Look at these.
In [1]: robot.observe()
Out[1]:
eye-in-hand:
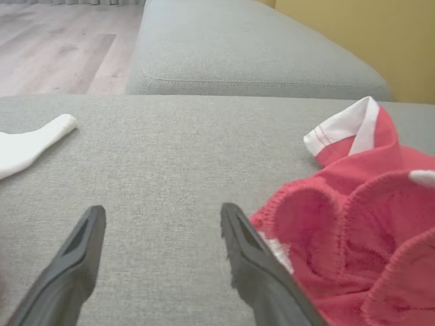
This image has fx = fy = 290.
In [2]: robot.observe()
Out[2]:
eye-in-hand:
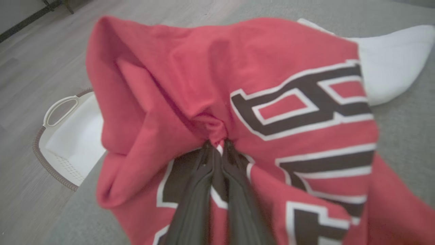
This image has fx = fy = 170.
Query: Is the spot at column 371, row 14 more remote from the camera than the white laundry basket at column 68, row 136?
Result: No
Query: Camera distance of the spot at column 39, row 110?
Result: 69.5 centimetres
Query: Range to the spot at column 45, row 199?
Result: 49.1 centimetres
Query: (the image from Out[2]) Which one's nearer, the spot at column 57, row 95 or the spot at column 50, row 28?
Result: The spot at column 57, row 95
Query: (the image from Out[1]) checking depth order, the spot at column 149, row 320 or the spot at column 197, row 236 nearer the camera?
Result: The spot at column 149, row 320
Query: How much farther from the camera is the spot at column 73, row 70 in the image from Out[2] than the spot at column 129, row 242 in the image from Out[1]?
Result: 61.8 centimetres
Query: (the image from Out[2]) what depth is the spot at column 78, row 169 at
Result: 44.1 centimetres
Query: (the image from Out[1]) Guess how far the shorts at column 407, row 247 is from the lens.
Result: 14.2 centimetres
